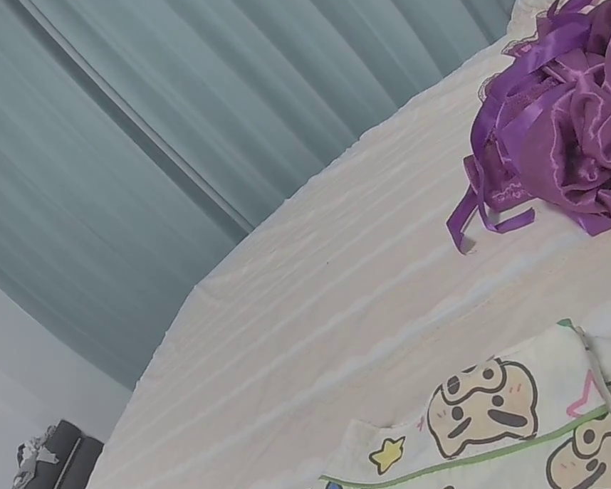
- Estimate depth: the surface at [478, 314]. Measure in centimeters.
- The depth is 20.5 centimeters.
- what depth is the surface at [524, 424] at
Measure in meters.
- Approximately 0.105 meters.
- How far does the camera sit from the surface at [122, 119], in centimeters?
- About 157.5 centimeters.
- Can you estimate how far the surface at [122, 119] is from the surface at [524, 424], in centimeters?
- roughly 181.4 centimeters
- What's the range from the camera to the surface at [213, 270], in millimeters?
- I'd estimate 1438 millimeters.
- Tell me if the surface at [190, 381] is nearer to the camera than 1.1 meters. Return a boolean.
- True
